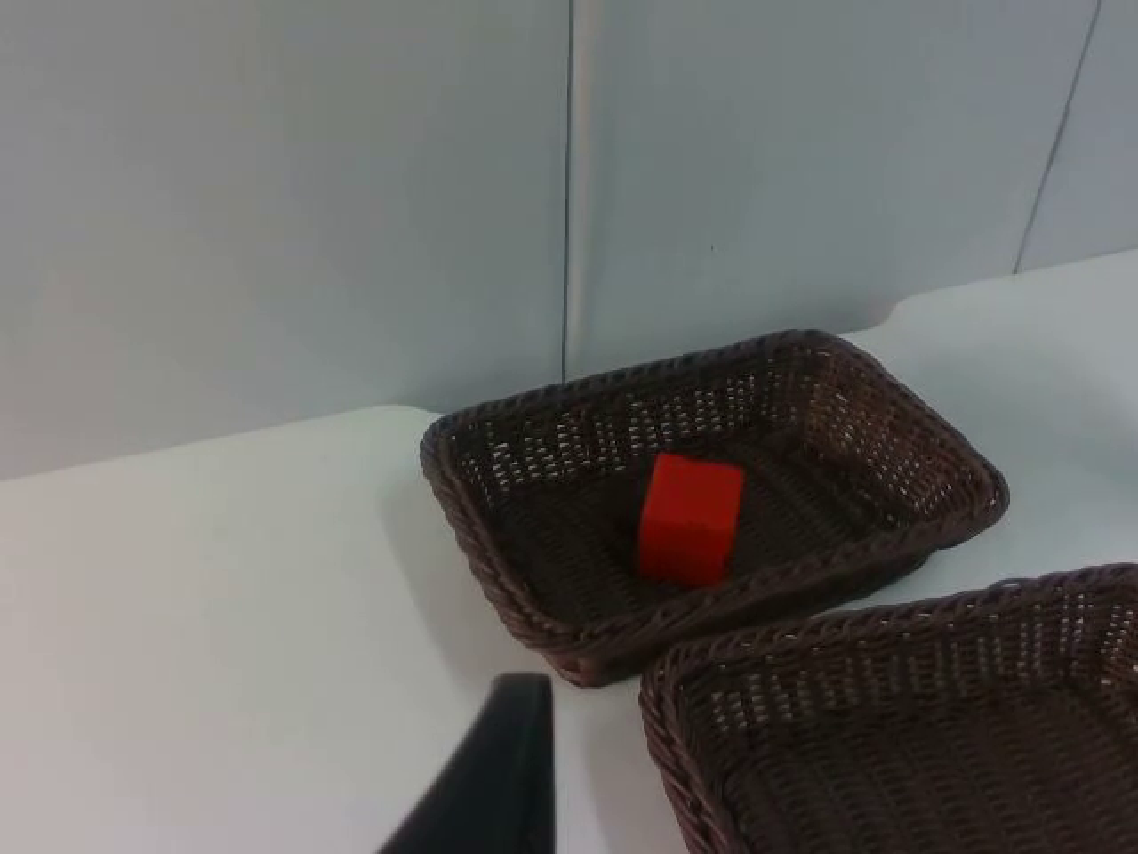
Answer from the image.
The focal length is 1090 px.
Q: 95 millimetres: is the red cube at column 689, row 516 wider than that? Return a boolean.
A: false
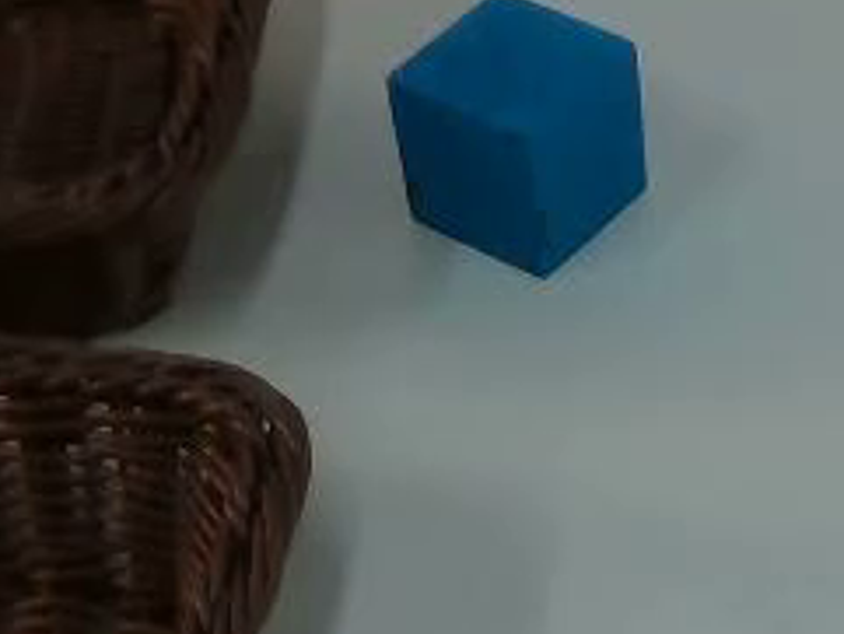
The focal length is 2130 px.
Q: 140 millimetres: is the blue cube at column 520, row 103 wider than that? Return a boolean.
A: false
